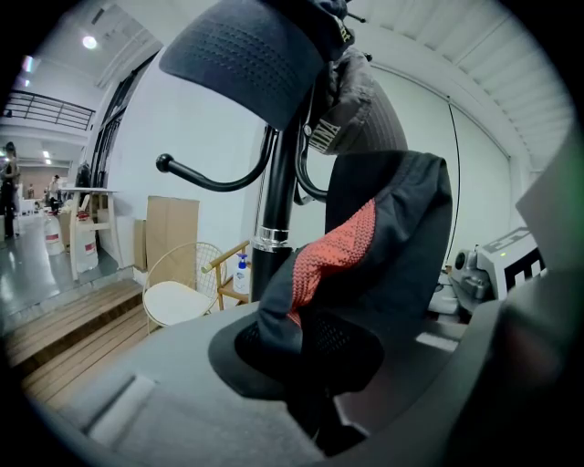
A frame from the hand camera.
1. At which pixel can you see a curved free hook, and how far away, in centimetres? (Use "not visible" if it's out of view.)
(204, 181), 12.7 cm
